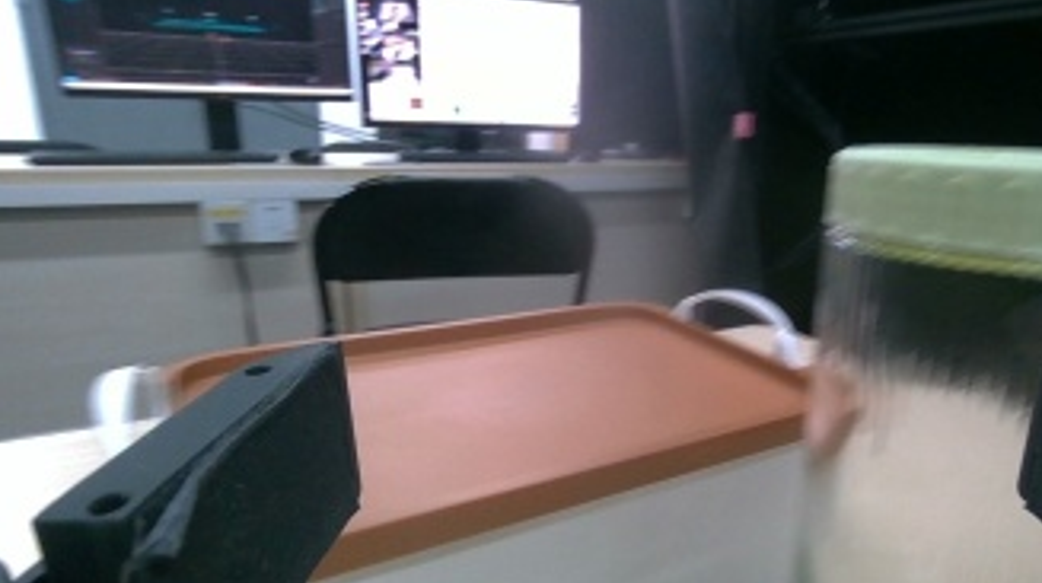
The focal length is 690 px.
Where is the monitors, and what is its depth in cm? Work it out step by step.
Pixel: (470, 55)
Edge pixels: (363, 52), (579, 70)
Size in the image = sqrt((579 - 363)^2 + (70 - 52)^2) = 217 px
Real size ≈ 56.6 cm
Distance = focal length * real size / size in the image = 690 * 56.6 / 217 = 180.0 cm
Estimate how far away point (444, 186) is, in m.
1.005
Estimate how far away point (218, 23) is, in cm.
157.1
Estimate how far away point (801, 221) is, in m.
1.599
